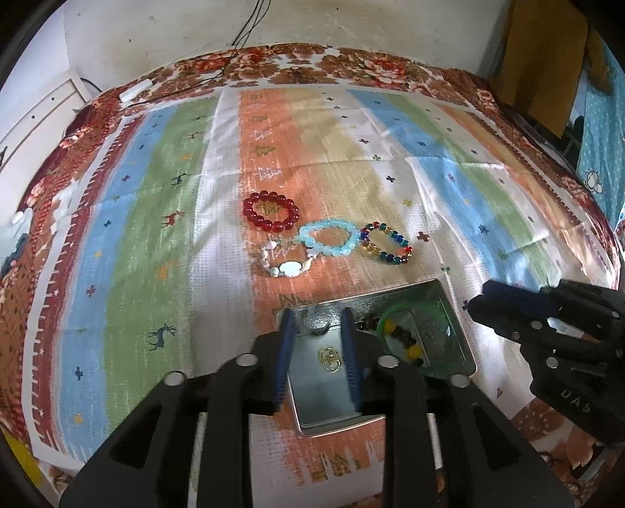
Tell me how far into the scene the metal tin at pixel (460, 344) sits, measured from the camera. 159 millimeters
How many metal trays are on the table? There is one metal tray.
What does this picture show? A gripper reaches over a table with a colourful striped cloth, where beaded bracelets lie beside a metal tray holding a few more small items.
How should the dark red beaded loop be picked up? Gently, without stretching it.
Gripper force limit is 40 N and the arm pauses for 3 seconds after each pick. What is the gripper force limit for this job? The gripper force limit is 40 N.
